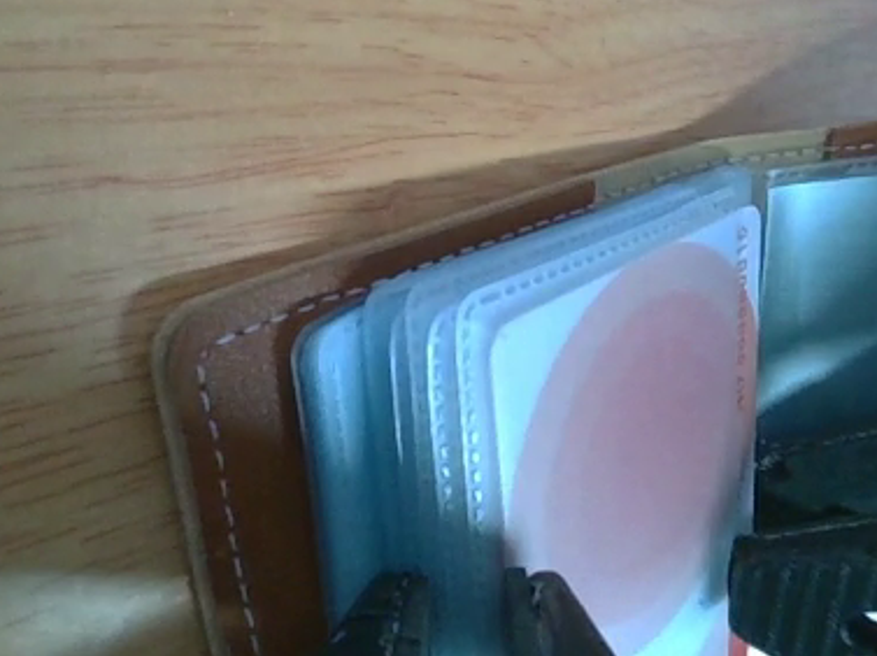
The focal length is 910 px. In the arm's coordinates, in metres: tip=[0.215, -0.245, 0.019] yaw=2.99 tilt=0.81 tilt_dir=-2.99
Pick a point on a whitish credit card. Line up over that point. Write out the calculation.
Whitish credit card: at (629, 447)
Spot straight below the gripper: (466, 622)
Offset right in the picture ≈ 0.024 m
Offset up in the picture ≈ 0.014 m
Picture right, in the arm's axes = (cos(yaw), sin(yaw)) = (cos(2.99), sin(2.99)) = (-0.989, 0.151)
Picture up, in the arm's axes = (-sin(yaw), cos(yaw)) = (-0.151, -0.989)
Move = offset right × picture right + offset up × picture up = 0.024 × (-0.989, 0.151) + 0.014 × (-0.151, -0.989) = (-0.026, -0.010) m
New position = tip + move = (0.215, -0.245) + (-0.026, -0.010) = (0.189, -0.255) m
Distance to move = √((-0.026)² + (-0.010)²) = 0.028 m
Lined up already (within 0.02 m)? 0.028 ≥ 0.02, so no
